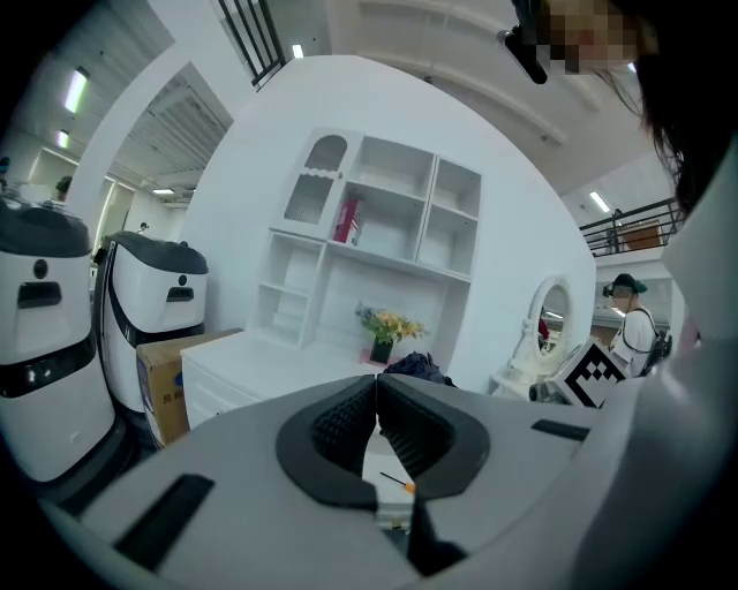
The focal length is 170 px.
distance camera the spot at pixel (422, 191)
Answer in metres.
0.87m
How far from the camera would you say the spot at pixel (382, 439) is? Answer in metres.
0.47m
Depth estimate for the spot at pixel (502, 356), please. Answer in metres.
1.04m
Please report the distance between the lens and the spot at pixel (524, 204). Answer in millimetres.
1056mm
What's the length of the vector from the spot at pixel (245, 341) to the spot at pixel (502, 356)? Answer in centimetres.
155cm
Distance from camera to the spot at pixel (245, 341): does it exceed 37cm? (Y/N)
Y
